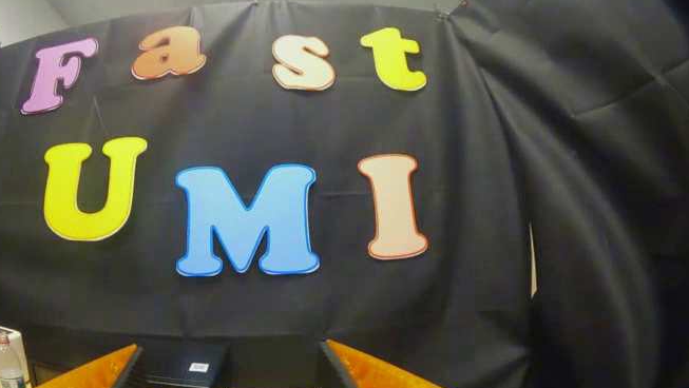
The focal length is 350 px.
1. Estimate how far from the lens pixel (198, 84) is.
Pixel (198, 84) has a depth from the camera of 82.9 cm.
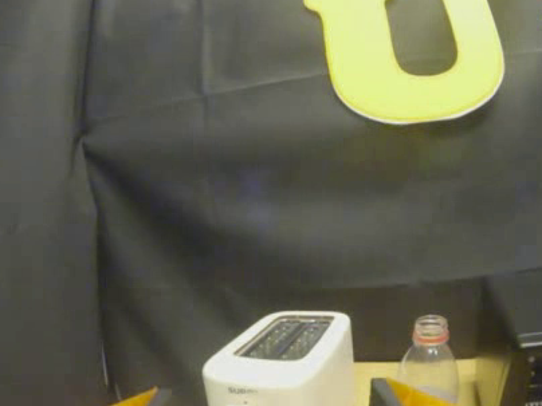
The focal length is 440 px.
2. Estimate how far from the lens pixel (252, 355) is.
Pixel (252, 355) has a depth from the camera of 43.8 cm.
